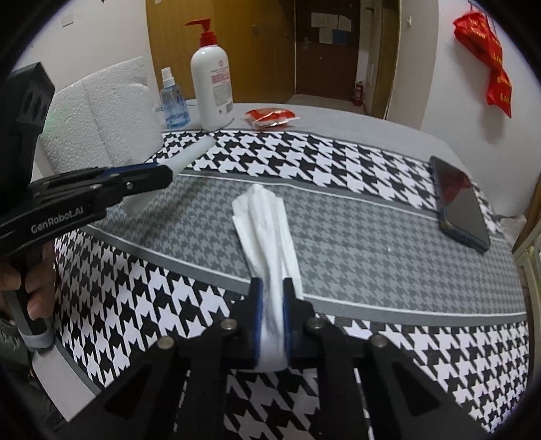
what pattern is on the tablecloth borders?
A black and white geometric pattern, on either side of a plain grey band.
Given 0.65 m, is the small blue spray bottle @ column 172, row 102 nearer the camera than that?
yes
Is the white folded cloth @ column 265, row 223 more than 0.09 m from where the picture was taken?
yes
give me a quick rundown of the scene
A table with a patterned cloth has a long white strip of cloth or paper lying in front of a black gripper. Various items sit around it, including bottles at the back and a dark phone-like object on the right. A person's hand is visible at the left edge, next to a black gripper-like device.
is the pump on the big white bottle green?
No, the pump on the white bottle is red.
